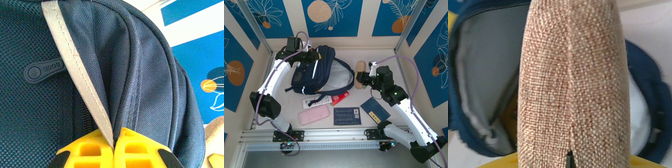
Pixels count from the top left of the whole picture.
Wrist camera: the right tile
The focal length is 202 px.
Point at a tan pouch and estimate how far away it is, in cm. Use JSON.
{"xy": [571, 70], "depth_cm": 6.1}
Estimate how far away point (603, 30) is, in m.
0.06
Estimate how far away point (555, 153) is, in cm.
6.1
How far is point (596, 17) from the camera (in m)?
0.06
